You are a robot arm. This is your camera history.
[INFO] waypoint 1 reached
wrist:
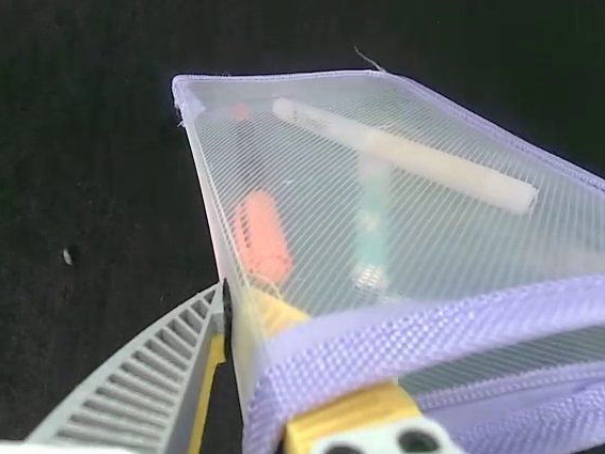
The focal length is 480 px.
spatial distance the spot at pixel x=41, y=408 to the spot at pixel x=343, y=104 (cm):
23.3
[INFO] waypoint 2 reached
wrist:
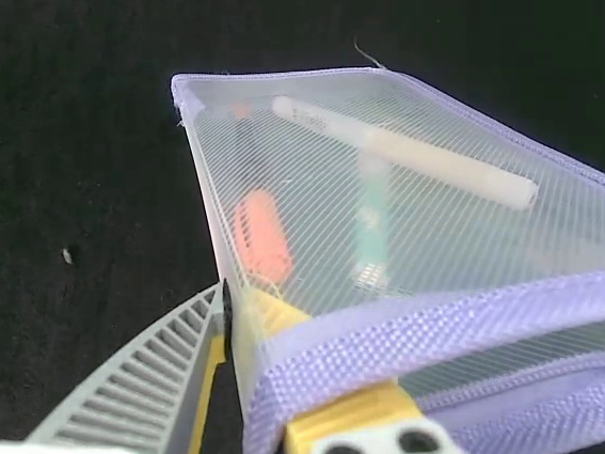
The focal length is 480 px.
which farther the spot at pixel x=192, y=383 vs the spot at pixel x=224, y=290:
spot at pixel x=224, y=290
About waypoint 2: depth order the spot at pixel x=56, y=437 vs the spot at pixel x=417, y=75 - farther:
spot at pixel x=417, y=75
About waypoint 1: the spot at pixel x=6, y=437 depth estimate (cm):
26.1
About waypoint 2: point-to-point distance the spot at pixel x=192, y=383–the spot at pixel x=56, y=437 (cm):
2.4
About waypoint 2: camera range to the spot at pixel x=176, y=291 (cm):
26.8
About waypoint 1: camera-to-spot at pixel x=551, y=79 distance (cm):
28.7
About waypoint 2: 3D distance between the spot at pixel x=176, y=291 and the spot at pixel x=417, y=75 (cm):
18.1
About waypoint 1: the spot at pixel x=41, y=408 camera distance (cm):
26.3
